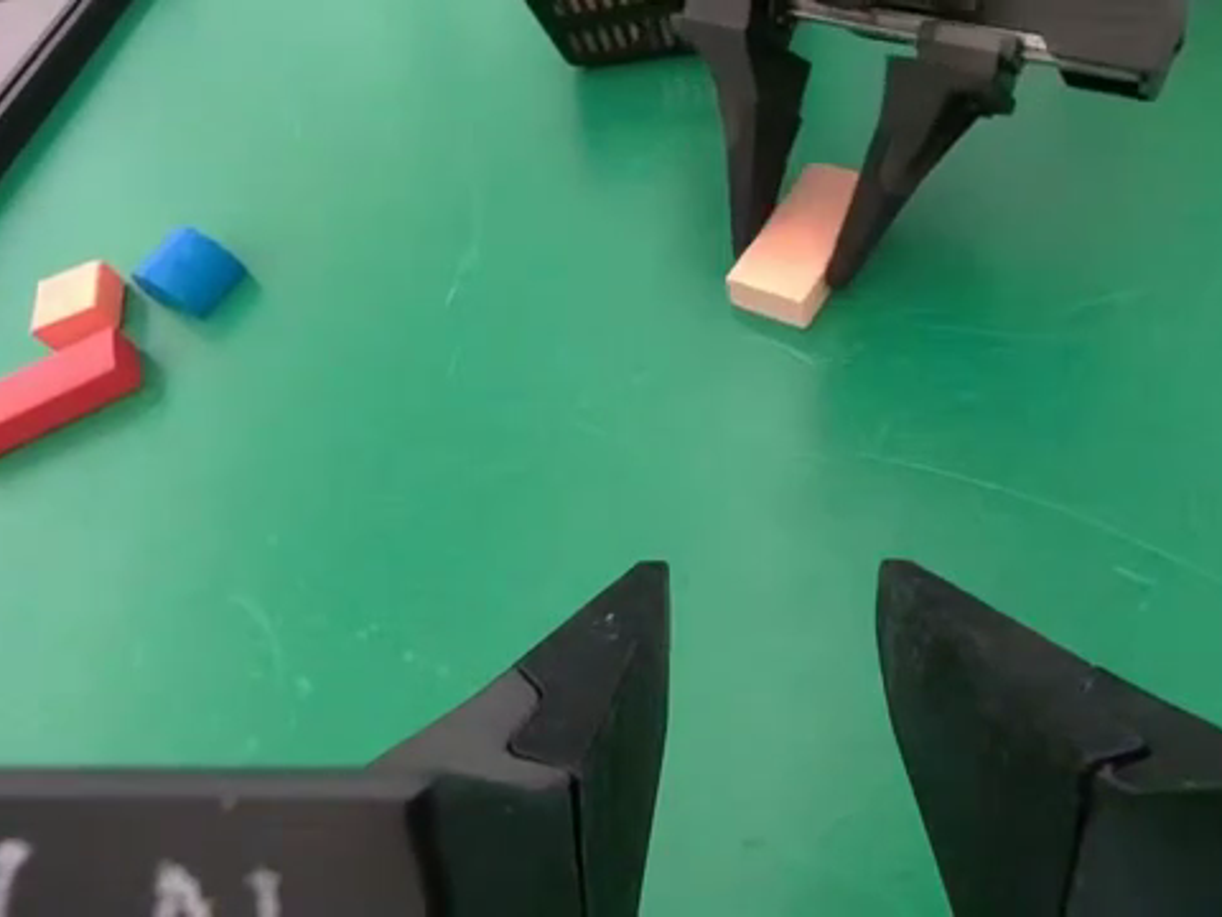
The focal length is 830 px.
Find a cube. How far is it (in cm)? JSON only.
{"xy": [82, 294], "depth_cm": 34.3}
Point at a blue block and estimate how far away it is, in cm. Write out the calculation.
Pixel: (189, 276)
Edges: (163, 302), (217, 244)
Size in the image = √((217 - 163)² + (302 - 244)²) = 79 px
True size ≈ 3.2 cm
Distance from the camera = focal length × true size / size in the image = 830 × 3.2 / 79 = 33.6 cm
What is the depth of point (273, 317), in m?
0.34
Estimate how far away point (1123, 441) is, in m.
0.23
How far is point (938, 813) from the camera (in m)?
0.09
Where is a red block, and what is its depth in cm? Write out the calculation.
Pixel: (64, 385)
Edges: (22, 369), (51, 429)
Size in the image = √((51 - 22)² + (429 - 369)²) = 67 px
True size ≈ 2.6 cm
Distance from the camera = focal length × true size / size in the image = 830 × 2.6 / 67 = 32.2 cm
